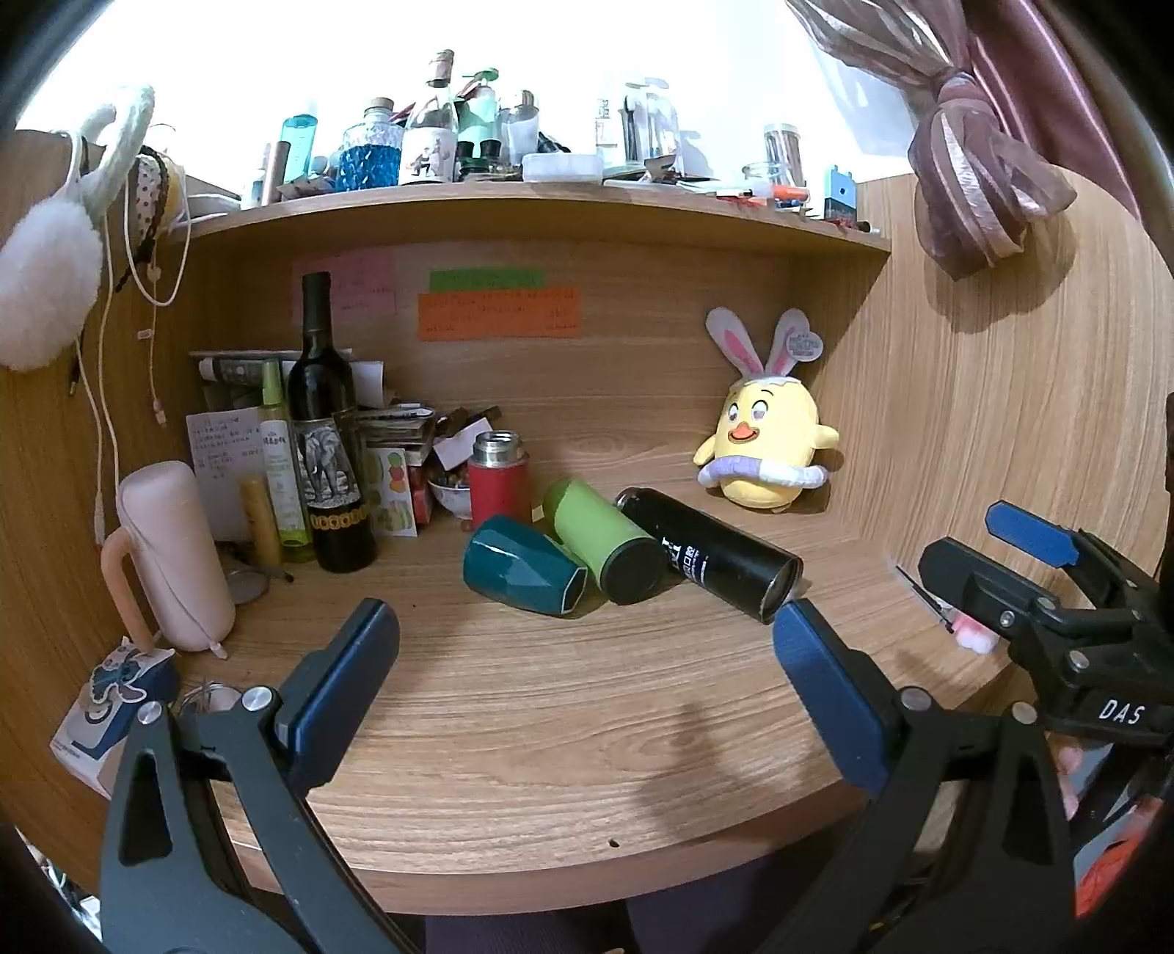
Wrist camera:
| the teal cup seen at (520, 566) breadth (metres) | 0.07 |
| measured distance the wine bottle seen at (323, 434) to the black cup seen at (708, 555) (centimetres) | 36 |
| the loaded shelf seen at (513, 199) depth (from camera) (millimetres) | 310 |
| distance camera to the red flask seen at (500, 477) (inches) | 16 |
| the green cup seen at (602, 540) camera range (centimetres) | 38 |
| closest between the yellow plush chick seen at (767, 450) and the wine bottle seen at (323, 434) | wine bottle |
